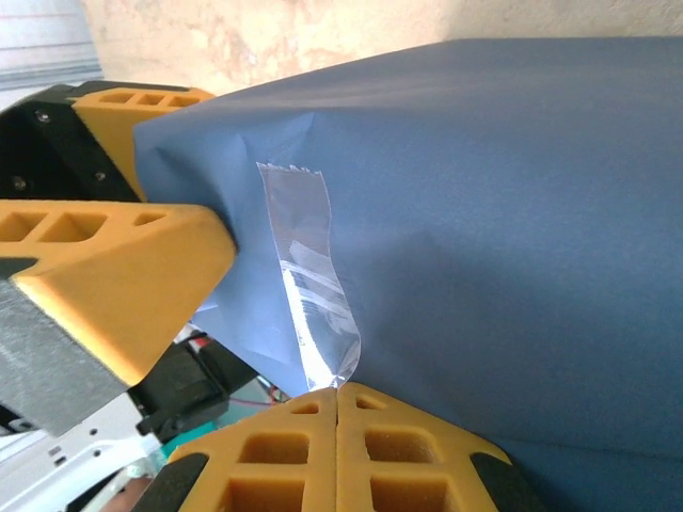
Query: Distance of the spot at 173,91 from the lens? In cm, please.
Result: 15.5 cm or so.
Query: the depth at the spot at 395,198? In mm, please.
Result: 64 mm, roughly.
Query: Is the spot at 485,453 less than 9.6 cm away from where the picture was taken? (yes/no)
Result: yes
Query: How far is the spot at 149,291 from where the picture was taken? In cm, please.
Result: 8.9 cm.
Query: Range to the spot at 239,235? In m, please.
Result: Close to 0.098 m.
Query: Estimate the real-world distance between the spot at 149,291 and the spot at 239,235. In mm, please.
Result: Best guess: 23 mm.
